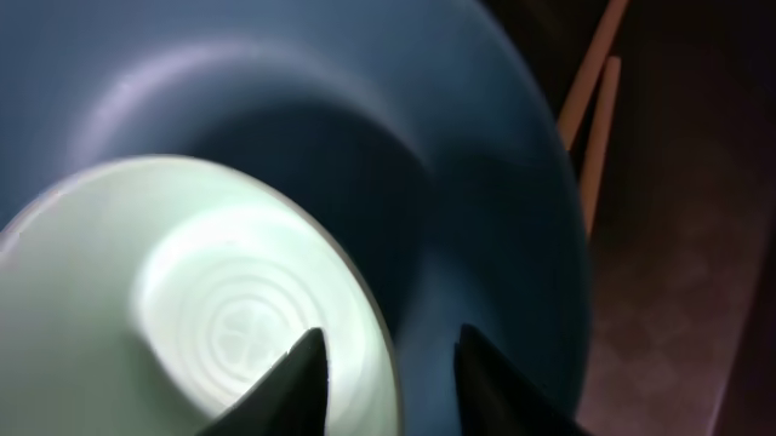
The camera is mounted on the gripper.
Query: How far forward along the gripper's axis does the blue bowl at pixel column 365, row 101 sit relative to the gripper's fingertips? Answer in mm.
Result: 48
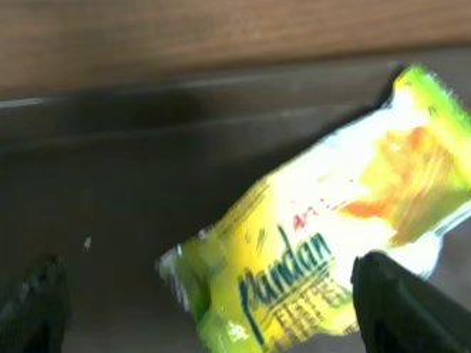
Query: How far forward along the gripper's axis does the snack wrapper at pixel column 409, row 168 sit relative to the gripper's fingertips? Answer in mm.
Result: 70
